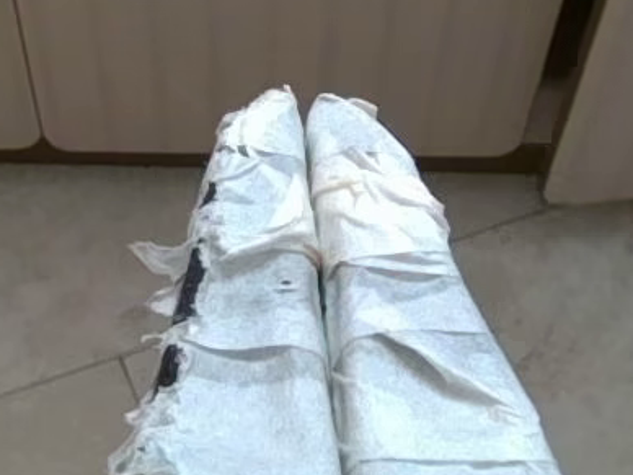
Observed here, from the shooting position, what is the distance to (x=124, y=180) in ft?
3.23

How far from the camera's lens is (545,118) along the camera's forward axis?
0.96 m

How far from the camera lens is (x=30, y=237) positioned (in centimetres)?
93.8

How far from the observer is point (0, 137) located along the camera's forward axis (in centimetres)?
92.7

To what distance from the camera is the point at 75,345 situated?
875 millimetres

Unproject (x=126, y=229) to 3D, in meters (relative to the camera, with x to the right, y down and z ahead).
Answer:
(-0.173, -0.007, 0.954)

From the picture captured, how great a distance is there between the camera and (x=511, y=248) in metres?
0.96

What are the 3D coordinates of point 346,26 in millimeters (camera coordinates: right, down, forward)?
(23, -165, 836)

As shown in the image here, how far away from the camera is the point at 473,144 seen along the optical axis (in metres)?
0.95

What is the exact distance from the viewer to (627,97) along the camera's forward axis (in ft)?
3.00

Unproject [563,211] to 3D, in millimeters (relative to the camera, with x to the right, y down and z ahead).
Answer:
(224, -24, 999)

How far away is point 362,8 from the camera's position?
822 millimetres
